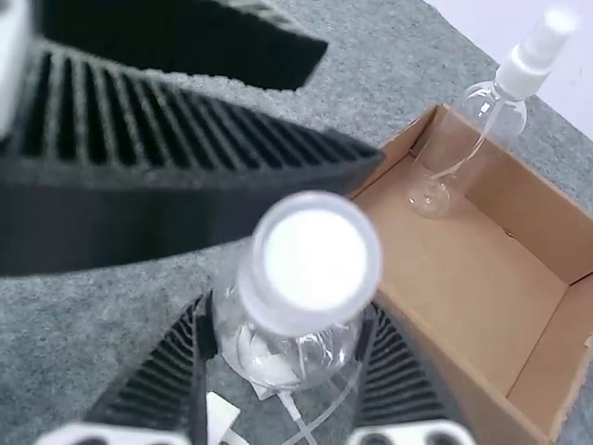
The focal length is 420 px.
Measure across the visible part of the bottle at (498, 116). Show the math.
True size ~ 3.9 cm
Edges: (467, 90), (519, 134)
Size in the image = sqrt((519 - 467)**2 + (134 - 90)**2) = 68 px
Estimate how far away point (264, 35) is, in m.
0.090
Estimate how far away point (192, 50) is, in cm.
9.0
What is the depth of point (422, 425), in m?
0.078
